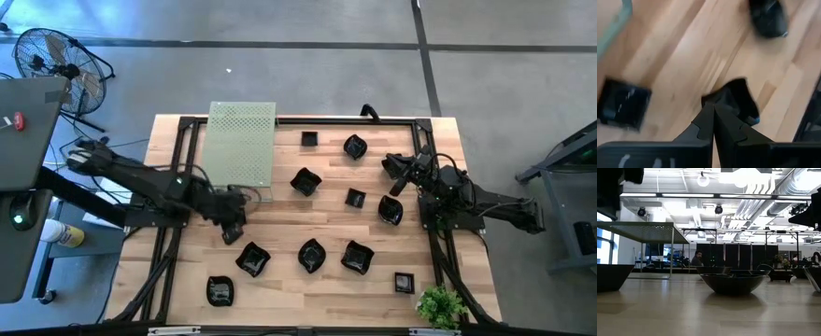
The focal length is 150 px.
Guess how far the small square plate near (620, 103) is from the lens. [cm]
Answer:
19.5 centimetres.
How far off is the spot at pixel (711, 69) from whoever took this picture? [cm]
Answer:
26.1 centimetres.
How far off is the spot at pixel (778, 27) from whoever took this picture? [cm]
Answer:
28.2 centimetres.
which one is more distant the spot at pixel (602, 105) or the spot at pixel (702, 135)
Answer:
The spot at pixel (602, 105).
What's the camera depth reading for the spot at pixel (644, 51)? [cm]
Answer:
21.8 centimetres.
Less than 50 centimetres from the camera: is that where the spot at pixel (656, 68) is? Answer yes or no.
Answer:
Yes.
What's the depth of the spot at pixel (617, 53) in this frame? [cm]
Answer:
20.3 centimetres.
